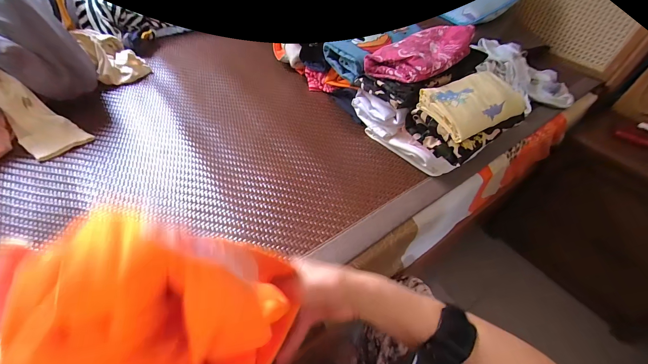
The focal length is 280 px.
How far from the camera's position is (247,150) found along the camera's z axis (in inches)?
21.89

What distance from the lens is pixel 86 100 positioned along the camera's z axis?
61.7cm

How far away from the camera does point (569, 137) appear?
0.797m

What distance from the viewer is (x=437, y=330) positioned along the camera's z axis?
0.927ft

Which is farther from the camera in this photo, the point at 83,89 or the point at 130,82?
the point at 130,82

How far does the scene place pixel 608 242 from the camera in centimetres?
86.0

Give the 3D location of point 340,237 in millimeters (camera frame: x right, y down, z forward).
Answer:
(25, 85, 427)

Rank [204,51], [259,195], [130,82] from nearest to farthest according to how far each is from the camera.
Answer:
[259,195] → [130,82] → [204,51]

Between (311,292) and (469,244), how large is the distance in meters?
1.274

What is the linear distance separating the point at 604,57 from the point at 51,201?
1.451m

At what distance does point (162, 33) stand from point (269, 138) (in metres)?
0.609

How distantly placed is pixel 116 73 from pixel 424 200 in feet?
2.485

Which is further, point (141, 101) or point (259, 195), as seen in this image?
point (141, 101)

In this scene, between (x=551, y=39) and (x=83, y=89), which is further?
(x=551, y=39)

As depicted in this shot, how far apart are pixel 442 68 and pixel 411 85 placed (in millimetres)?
75

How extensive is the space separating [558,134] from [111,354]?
93.5 cm

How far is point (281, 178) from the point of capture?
0.502 meters

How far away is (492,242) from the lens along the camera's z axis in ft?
3.899

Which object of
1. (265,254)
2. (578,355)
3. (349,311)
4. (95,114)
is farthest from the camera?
(578,355)

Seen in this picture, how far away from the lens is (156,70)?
737 millimetres

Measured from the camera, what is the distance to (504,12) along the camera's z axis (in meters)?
0.856

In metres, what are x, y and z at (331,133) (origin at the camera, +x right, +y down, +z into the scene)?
(0.015, -0.104, 0.607)

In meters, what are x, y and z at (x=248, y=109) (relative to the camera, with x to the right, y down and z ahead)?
(-0.176, -0.169, 0.654)
